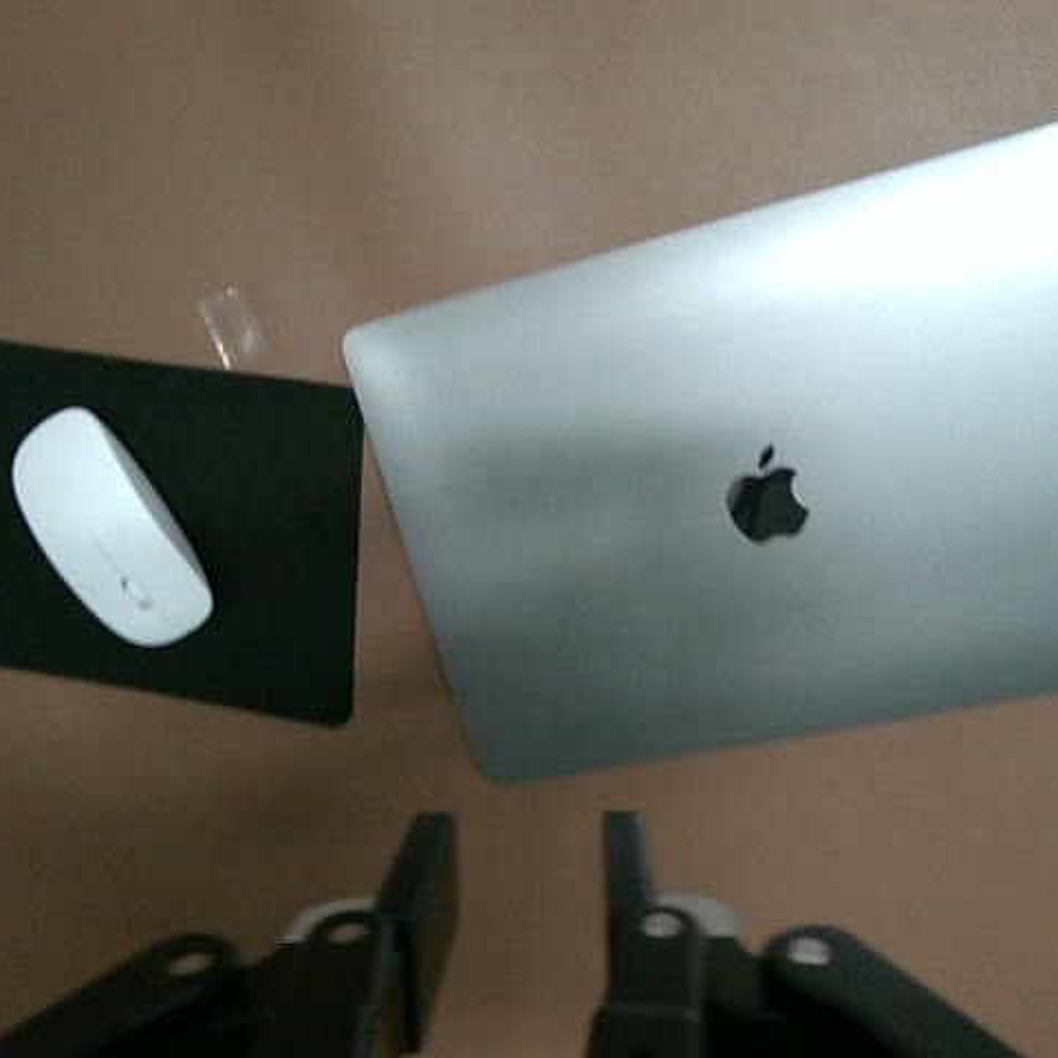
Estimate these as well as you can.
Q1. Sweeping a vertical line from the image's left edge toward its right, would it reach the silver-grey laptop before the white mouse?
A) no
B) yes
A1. A)

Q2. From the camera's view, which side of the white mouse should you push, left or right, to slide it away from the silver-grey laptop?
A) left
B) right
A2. B)

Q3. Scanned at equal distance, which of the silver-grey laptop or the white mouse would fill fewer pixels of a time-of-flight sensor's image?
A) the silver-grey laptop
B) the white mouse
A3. B)

